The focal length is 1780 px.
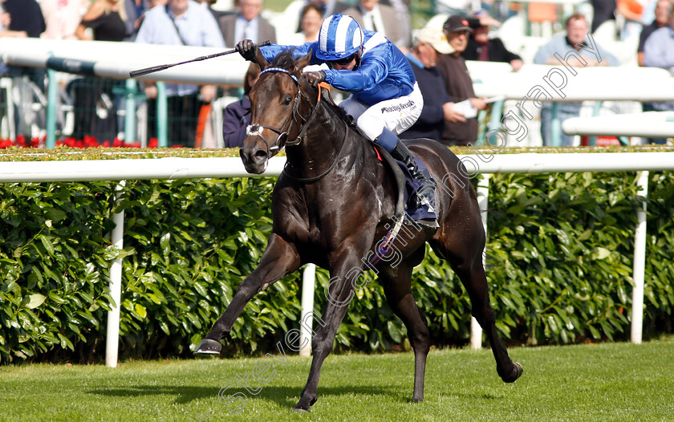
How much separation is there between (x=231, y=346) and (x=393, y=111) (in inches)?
127

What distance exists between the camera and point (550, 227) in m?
14.0

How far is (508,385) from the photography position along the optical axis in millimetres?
10883

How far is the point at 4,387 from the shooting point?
9.89 m

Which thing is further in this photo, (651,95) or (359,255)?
(651,95)

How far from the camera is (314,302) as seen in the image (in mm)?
12937

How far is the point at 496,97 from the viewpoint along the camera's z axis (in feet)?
57.8

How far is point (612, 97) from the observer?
17.7 metres

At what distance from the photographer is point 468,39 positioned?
1997 centimetres

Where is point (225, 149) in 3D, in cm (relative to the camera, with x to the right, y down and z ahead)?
(-81, -44, 1285)

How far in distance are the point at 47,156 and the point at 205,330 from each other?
1.74m

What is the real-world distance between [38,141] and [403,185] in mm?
6123

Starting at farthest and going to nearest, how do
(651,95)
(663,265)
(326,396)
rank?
(651,95)
(663,265)
(326,396)

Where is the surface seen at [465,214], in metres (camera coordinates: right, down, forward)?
(0.77, 0.02, 10.70)

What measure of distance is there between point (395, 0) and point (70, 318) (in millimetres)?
15676

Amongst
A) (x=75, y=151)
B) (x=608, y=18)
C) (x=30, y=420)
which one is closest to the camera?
(x=30, y=420)

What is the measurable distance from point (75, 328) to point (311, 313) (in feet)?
5.61

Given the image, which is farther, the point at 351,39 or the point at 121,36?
the point at 121,36

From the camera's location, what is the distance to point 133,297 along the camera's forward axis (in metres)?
11.6

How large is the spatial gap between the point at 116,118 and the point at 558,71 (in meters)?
4.53

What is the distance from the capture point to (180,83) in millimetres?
15836

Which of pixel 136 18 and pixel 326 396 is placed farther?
pixel 136 18

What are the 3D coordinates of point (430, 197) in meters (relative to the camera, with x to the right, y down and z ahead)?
(0.52, -0.07, 9.97)
